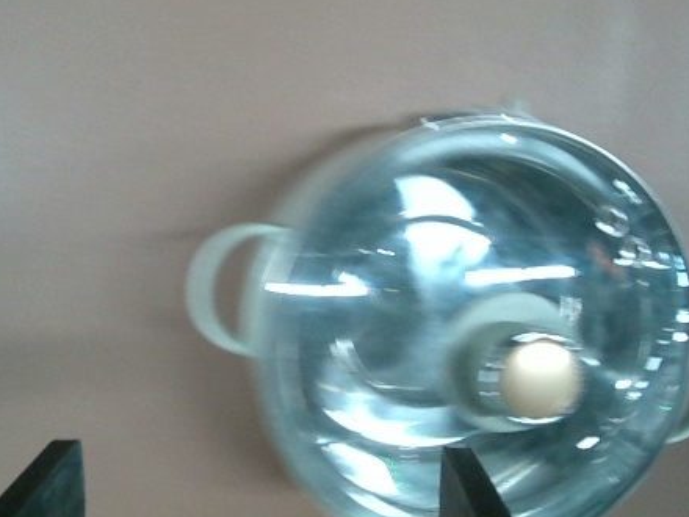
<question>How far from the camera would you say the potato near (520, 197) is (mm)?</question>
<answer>Not in frame</answer>
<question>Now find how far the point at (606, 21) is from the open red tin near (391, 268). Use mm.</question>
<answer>Not in this picture</answer>
